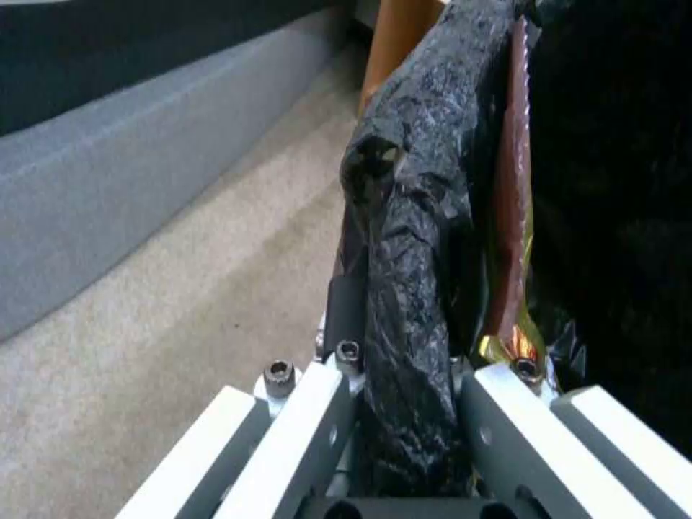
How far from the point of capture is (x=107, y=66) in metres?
0.433

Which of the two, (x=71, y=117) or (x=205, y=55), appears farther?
(x=205, y=55)

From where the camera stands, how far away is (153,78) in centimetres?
49.9

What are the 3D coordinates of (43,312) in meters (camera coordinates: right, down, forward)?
(-0.417, 0.052, 0.476)

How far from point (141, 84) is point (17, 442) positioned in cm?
36.6

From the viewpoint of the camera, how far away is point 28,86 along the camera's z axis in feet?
1.234

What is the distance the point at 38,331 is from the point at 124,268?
0.397 feet

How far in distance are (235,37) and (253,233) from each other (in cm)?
25.2

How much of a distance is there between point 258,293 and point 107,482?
272 mm

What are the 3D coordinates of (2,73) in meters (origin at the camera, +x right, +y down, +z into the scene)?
(-0.349, -0.142, 0.353)

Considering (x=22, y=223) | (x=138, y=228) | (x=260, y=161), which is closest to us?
(x=22, y=223)

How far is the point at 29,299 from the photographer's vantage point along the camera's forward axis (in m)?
0.453

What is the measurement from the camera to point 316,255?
65.9cm

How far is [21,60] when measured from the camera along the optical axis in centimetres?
35.9

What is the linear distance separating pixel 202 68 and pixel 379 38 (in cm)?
43.0

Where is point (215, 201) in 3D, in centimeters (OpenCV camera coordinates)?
(-25.4, -8.6, 67.0)

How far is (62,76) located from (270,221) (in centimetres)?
34.5

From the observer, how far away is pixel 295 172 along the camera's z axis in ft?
2.511

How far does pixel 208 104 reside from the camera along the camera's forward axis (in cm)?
58.8

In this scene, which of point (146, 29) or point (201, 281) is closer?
point (146, 29)

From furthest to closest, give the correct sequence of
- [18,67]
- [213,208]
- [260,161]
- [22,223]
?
[260,161], [213,208], [22,223], [18,67]

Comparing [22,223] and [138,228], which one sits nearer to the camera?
[22,223]

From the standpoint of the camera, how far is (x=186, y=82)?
0.533 metres
